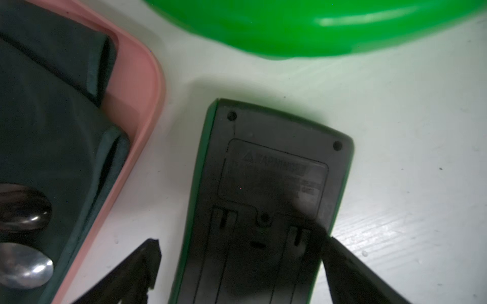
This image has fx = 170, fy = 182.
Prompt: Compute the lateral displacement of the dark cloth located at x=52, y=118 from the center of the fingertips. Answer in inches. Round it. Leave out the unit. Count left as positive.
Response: 6

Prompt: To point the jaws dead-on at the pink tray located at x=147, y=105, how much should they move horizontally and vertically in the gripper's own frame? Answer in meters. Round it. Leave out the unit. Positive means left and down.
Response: (0.07, -0.06)

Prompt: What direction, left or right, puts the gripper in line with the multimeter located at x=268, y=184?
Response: right

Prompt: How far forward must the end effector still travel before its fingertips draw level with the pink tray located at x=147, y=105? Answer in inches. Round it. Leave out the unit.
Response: 3

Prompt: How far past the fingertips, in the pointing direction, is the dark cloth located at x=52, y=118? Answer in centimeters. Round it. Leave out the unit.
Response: 6

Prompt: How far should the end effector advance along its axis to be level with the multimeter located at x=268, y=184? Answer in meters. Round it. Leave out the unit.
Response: 0.01

